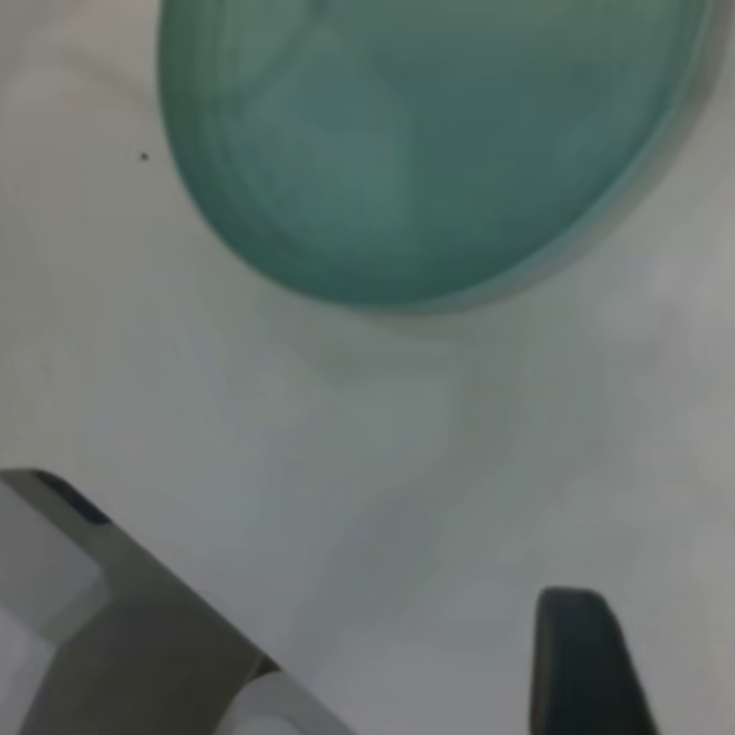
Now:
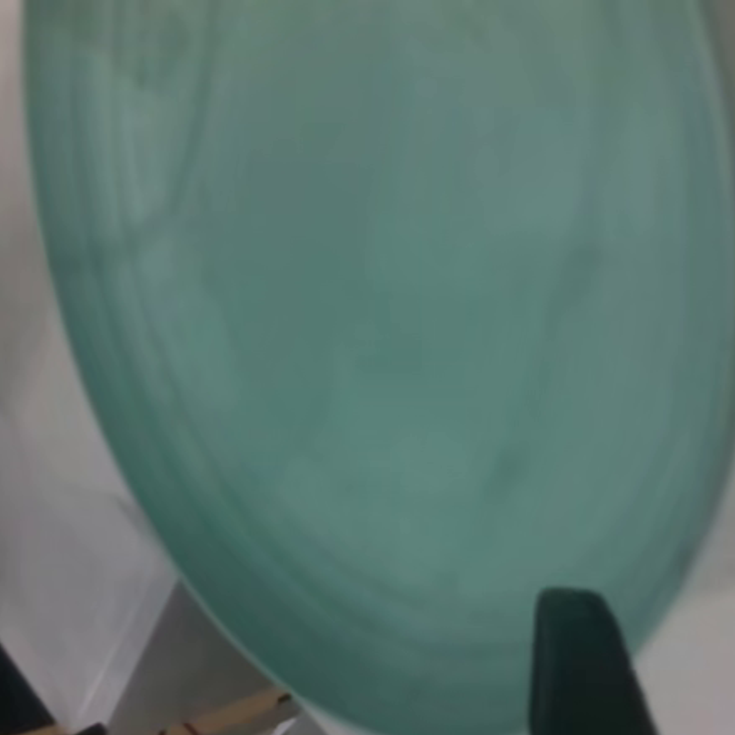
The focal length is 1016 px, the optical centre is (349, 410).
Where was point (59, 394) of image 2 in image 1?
out of view
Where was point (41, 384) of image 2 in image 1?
out of view
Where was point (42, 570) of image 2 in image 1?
out of view
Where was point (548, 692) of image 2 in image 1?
on the gripper
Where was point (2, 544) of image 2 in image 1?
out of view
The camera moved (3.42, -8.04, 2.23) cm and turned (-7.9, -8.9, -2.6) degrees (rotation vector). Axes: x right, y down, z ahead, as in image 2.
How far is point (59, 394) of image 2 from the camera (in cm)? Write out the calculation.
In image 1: out of view, so can't triangulate
Depth ≈ 44.5 cm
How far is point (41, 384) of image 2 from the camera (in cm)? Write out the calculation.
In image 1: out of view, so can't triangulate
Depth ≈ 45.3 cm
